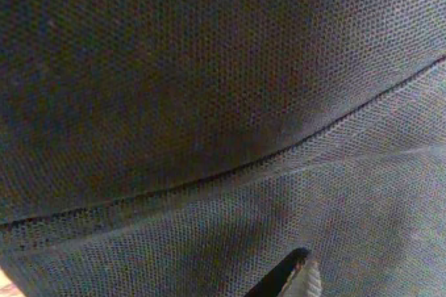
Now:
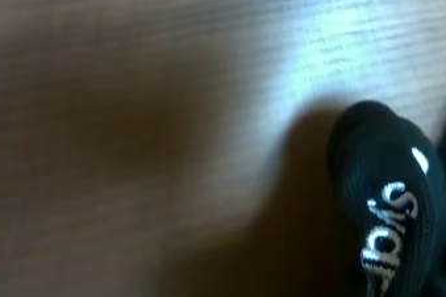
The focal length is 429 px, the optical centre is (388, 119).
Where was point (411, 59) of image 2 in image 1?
out of view
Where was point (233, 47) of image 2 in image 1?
out of view
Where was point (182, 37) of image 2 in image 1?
out of view
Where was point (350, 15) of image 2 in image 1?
out of view
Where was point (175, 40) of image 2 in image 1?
out of view
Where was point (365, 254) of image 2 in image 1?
on the gripper
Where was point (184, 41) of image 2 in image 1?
out of view
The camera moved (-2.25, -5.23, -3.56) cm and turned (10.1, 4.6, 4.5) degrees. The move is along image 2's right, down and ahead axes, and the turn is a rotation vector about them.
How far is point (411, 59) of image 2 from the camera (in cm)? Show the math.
Match in image 1: out of view, so can't triangulate
Estimated depth ≈ 13.9 cm
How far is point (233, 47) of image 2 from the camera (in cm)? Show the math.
Match in image 1: out of view, so can't triangulate
Estimated depth ≈ 12.2 cm
